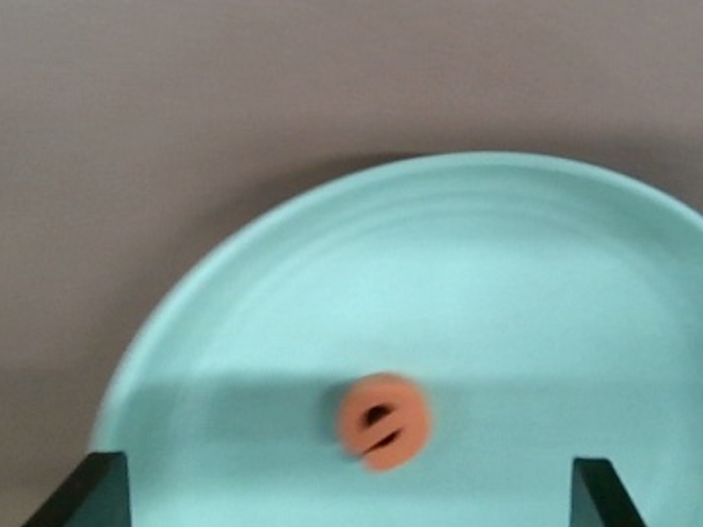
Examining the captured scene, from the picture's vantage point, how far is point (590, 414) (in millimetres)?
222

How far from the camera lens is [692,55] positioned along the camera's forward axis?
0.641 ft

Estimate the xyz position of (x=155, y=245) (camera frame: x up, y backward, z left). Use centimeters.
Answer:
(0.5, -20.8, 5.2)

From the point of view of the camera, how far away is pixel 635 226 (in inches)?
7.62

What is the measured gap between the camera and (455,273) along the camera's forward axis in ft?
0.678

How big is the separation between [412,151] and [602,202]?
5.1 centimetres

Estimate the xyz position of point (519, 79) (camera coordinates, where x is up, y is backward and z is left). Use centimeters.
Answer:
(4.9, -19.6, -4.5)

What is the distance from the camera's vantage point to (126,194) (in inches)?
8.01

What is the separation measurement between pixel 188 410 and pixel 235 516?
0.038 m

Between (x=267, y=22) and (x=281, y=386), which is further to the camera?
(x=281, y=386)

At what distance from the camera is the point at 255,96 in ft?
0.644

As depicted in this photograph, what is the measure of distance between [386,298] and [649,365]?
7.9 cm

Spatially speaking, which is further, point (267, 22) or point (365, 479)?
point (365, 479)

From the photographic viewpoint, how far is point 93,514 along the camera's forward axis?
141 millimetres

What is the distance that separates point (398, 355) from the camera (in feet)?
0.703

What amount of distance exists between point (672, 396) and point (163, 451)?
5.70 inches

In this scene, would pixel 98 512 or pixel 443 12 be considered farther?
pixel 443 12

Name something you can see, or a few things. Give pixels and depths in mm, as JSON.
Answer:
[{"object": "green plate", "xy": [559, 257], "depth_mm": 205}]
